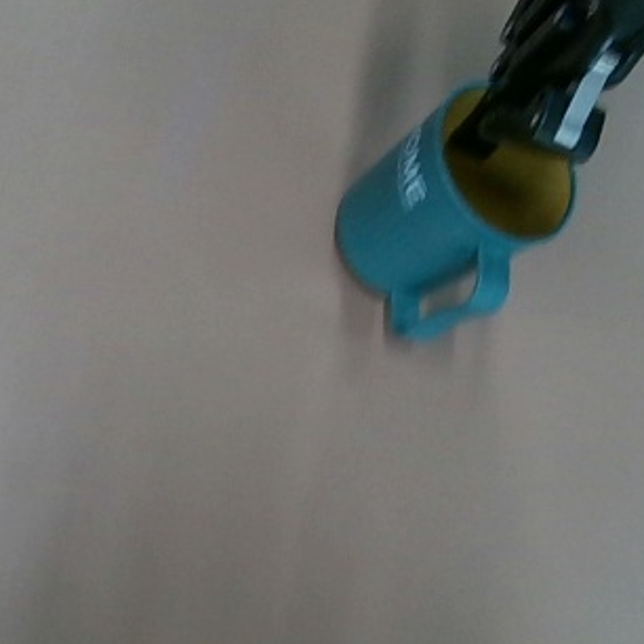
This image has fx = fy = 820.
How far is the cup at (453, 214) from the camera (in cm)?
37.9
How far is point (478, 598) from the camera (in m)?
0.422
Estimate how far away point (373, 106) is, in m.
0.472
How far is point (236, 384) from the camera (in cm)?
41.0
